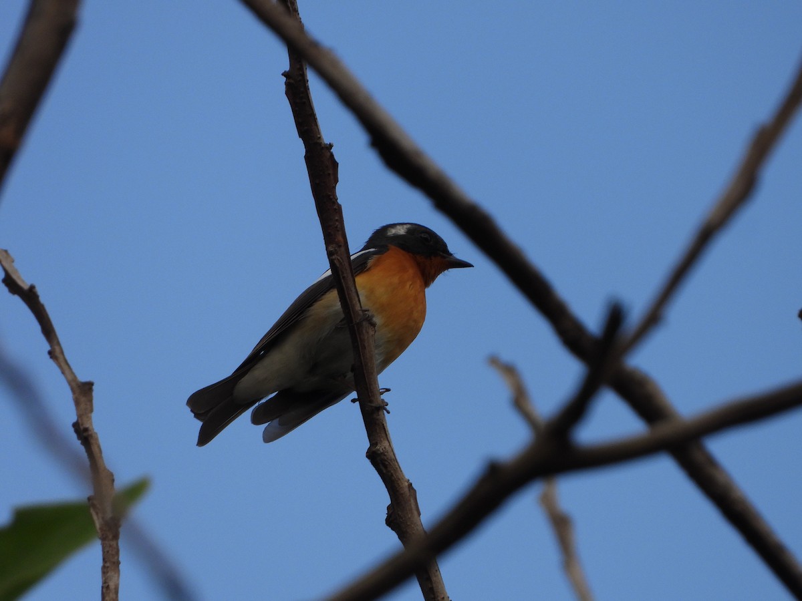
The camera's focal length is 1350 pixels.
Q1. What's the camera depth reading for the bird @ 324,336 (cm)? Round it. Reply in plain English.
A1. I'd say 46 cm.

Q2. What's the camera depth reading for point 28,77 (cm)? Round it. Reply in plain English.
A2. I'd say 20 cm.

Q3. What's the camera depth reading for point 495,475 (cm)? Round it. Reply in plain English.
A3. I'd say 19 cm.

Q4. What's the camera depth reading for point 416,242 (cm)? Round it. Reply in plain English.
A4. I'd say 52 cm.

